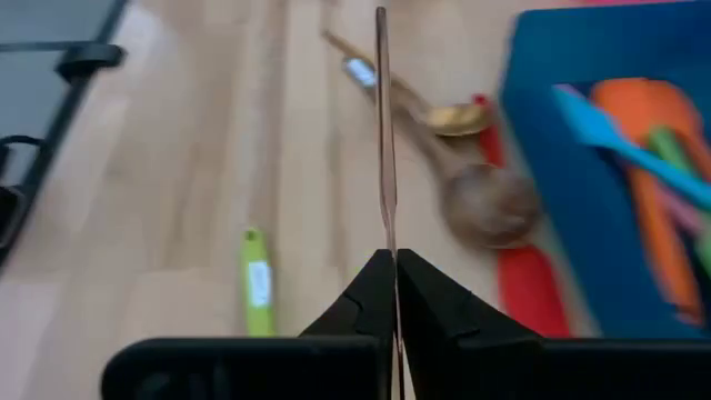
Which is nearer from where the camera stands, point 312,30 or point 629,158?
point 629,158

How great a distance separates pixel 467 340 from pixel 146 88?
373 mm

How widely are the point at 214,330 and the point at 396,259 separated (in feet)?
0.553

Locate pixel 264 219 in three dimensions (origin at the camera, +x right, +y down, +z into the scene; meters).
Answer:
(-0.067, 0.012, 0.260)

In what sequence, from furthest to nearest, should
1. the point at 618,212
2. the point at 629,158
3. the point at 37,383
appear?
1. the point at 629,158
2. the point at 37,383
3. the point at 618,212

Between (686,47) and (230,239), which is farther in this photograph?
(686,47)

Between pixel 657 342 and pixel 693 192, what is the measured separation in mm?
288

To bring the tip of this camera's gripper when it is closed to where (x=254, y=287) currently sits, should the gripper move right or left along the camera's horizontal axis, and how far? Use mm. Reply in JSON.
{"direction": "left", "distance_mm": 74}

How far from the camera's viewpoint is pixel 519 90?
0.280m

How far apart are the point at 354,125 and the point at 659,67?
281 mm

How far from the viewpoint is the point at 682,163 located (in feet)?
0.880

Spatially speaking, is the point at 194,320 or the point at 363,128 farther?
the point at 363,128

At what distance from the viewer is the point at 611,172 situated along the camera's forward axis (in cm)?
27.5

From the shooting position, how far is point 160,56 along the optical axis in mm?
359

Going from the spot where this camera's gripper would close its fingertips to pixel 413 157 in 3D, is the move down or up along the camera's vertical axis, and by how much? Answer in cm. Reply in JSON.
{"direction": "up", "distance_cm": 5.5}

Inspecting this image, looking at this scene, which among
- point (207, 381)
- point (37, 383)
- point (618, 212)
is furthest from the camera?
point (37, 383)

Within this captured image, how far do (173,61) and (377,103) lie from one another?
0.210m

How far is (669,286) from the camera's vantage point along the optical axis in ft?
0.720

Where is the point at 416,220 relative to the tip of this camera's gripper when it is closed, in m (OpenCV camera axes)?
(0.032, -0.005, 0.150)

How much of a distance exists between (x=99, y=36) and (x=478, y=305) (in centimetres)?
46.7

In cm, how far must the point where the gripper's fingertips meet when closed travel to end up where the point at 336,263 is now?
13.7

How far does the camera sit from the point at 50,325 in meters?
0.221

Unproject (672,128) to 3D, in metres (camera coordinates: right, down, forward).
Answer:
(0.259, -0.061, 0.293)

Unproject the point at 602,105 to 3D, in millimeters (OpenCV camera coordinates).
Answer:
(204, -81, 296)

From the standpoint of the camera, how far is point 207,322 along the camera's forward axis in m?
0.222

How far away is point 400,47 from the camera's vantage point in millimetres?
364

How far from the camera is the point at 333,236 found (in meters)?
0.253
